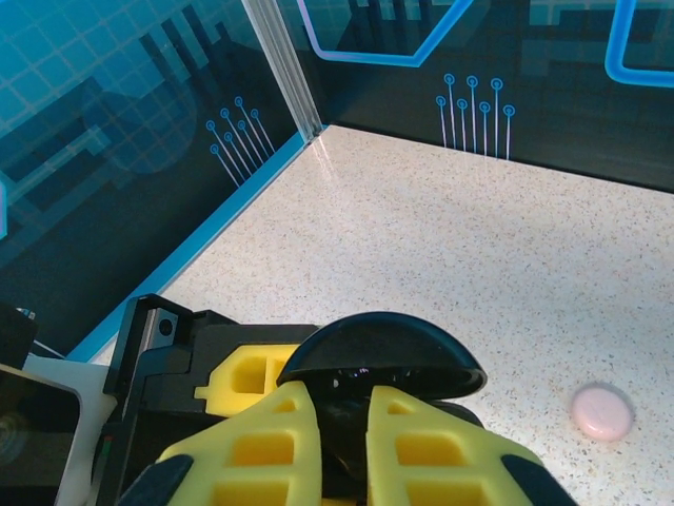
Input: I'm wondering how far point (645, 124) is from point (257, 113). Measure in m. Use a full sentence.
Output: As the crow flies, point (257, 113) to point (645, 124) is 0.630 m.
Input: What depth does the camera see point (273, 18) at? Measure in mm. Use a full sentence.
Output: Seen from the camera, point (273, 18) lies at a depth of 732 mm.
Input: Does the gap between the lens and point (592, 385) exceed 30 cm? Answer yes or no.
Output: yes
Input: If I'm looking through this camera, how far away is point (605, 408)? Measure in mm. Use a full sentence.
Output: The z-distance from the camera to point (605, 408) is 383 mm.
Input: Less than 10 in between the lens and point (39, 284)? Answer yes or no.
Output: no
